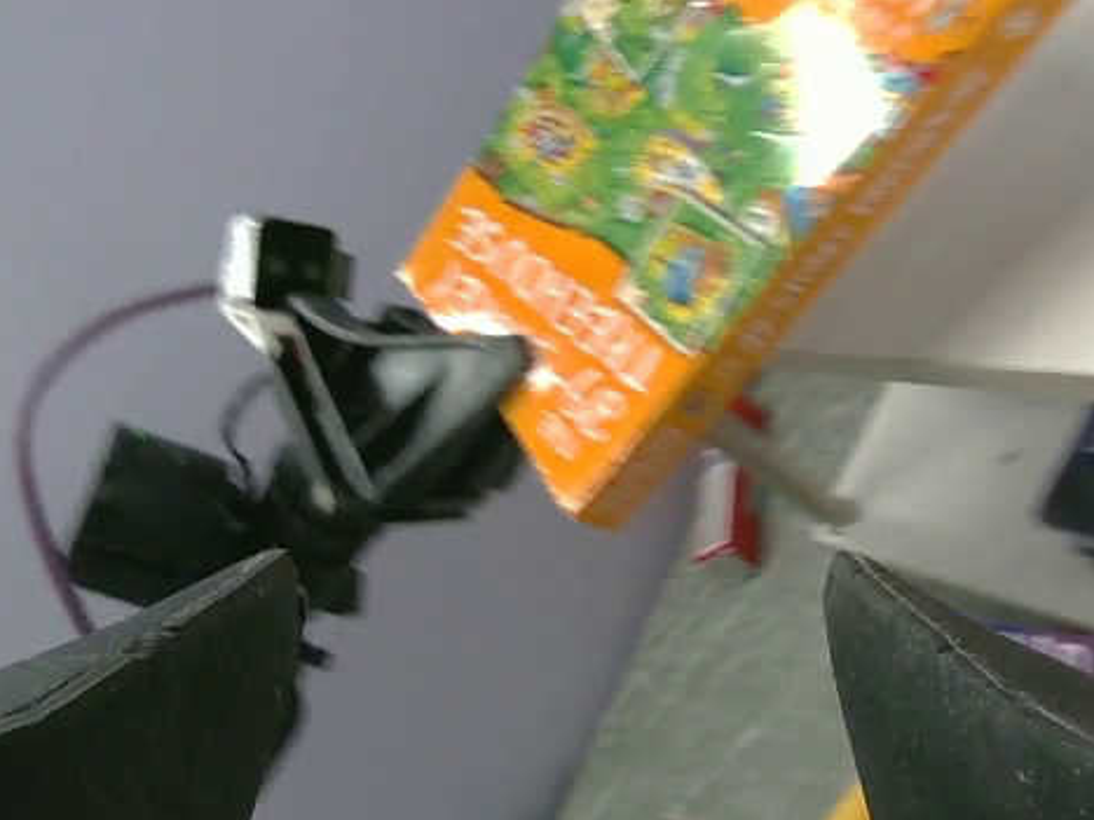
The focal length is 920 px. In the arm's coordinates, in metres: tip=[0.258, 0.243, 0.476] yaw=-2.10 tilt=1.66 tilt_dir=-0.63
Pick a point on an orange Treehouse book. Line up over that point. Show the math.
Orange Treehouse book: pixel (753, 69)
Spot straight below the gripper: (987, 807)
Error right in the picture ~ 0.049 m, ignoring height (the point only appears left of the landing spot because of the viewpoint)
Error up in the picture ~ 0.166 m
Picture right, in the arm's axes = (cos(yaw), sin(yaw)) = (cos(-2.10), sin(-2.10)) = (-0.505, -0.863)
Picture up, in the arm's axes = (-sin(yaw), cos(yaw)) = (0.863, -0.505)
Move = error right * picture right + error up * picture up = 0.049 * (-0.505, -0.863) + 0.166 * (0.863, -0.505) = (0.119, -0.126) m
Goal = tip + move = (0.258, 0.243) + (0.119, -0.126) = (0.377, 0.117) m
Length of the move = sqrt(0.119**2 + (-0.126)**2) = 0.173 m
Lined up to begin with (within 0.02 m)? 0.173 >= 0.02, so no
